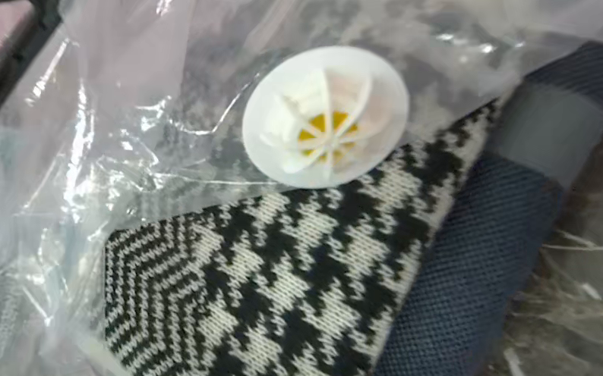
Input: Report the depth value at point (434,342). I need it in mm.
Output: ~241 millimetres.
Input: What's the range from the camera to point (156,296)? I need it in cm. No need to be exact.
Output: ~25 centimetres.
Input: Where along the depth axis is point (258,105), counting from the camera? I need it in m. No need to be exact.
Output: ~0.18 metres.
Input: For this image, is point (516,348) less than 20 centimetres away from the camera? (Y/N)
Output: N.
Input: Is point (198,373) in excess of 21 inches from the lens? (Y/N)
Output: N.
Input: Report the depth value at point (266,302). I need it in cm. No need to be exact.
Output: ~23 centimetres.
